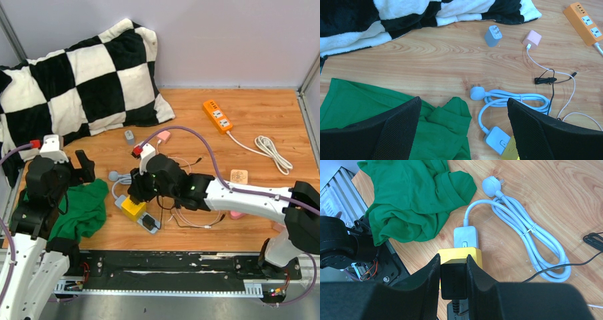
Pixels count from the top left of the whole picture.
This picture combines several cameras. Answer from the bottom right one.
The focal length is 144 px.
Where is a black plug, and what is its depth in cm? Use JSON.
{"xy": [453, 281], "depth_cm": 12.3}
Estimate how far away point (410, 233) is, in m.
0.308
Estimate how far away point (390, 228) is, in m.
0.294
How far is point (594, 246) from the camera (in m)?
0.226
